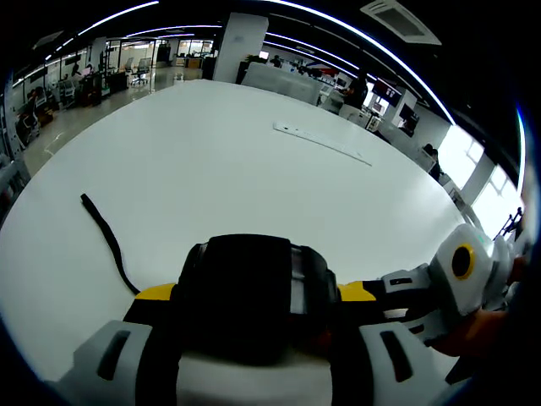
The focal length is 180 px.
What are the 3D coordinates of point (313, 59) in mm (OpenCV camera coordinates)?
(1613, -4781, 4189)

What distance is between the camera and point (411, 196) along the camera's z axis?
399 mm

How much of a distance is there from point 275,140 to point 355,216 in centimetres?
21.1

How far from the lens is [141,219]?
0.482 feet

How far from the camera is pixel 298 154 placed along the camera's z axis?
32.7 cm

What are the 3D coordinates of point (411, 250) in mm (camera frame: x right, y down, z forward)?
(259, 78, 226)

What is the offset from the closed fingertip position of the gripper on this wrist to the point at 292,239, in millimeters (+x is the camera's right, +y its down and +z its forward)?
(26, -24, 66)

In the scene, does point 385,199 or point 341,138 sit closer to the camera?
point 385,199

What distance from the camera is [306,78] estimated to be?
2.667 ft

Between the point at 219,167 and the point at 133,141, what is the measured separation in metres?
0.170

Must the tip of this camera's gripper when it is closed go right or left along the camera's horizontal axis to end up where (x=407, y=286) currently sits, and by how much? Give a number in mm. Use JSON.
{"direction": "right", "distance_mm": 125}

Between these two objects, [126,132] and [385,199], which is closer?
[126,132]

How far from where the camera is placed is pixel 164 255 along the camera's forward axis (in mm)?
132

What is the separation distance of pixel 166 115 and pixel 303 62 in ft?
20.152

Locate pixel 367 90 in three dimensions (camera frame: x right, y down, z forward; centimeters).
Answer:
(161.3, -179.6, 199.8)

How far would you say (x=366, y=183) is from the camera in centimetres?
33.3

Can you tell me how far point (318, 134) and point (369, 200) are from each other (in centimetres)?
25.5

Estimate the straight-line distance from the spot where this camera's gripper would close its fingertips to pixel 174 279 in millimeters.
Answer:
75

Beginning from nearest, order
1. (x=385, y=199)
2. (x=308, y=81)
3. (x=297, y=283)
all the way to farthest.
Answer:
(x=297, y=283) → (x=385, y=199) → (x=308, y=81)

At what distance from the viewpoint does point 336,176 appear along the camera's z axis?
311 millimetres

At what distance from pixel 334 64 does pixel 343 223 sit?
660.9cm

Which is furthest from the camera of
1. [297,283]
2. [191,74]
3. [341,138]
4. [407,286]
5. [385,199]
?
[191,74]

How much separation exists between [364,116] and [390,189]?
117.44 inches

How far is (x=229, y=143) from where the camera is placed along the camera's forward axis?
287 mm

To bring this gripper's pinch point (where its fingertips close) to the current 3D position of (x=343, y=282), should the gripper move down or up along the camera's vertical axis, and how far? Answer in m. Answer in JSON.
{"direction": "down", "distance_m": 0.020}

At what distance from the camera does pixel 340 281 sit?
0.159 metres

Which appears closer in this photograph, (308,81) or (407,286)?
(407,286)
